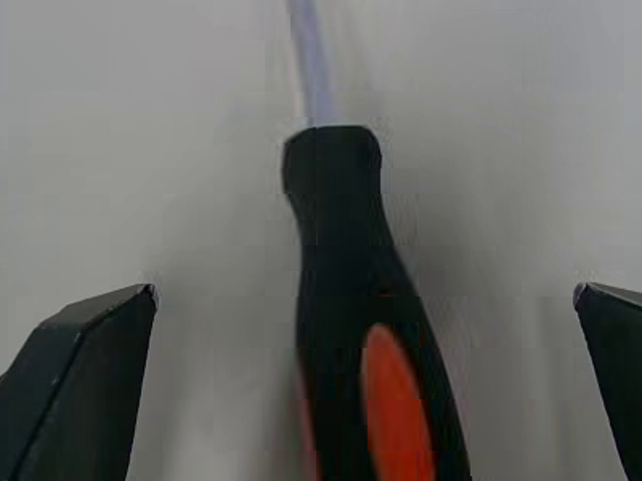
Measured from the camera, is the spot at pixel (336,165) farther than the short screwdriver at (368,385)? Yes
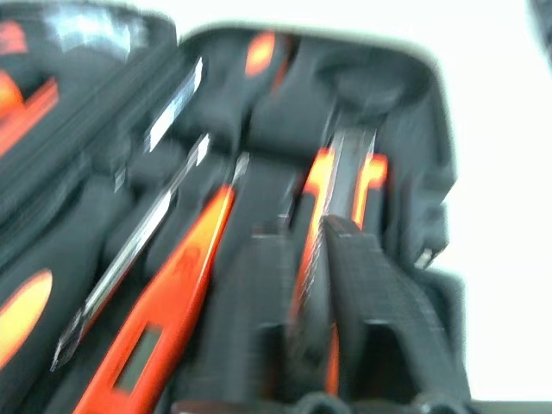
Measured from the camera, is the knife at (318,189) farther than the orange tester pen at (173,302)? Yes
